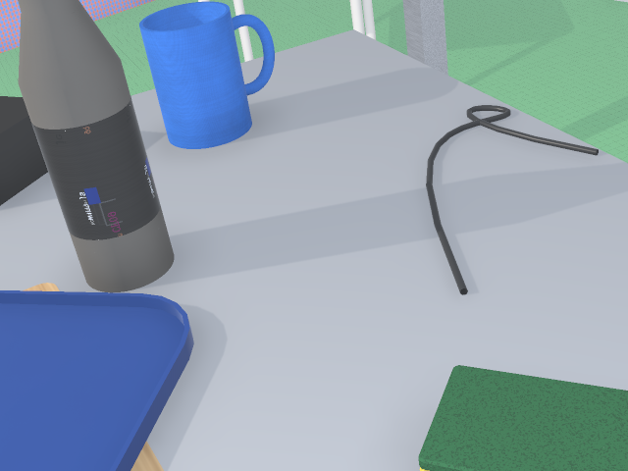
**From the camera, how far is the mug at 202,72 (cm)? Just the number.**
67.8

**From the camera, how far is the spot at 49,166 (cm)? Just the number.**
50.6

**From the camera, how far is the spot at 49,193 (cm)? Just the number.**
68.0

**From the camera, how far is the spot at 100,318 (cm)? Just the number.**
51.5

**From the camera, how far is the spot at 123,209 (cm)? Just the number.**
51.5

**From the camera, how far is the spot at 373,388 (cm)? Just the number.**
43.3

